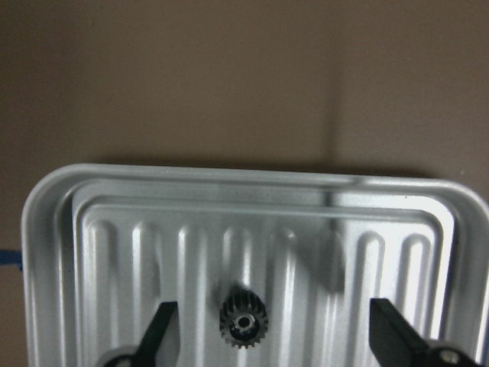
Prompt: How far is the gear from the end effector fingertips? Tell me briefly.
Response: Close to 0.5 inches.

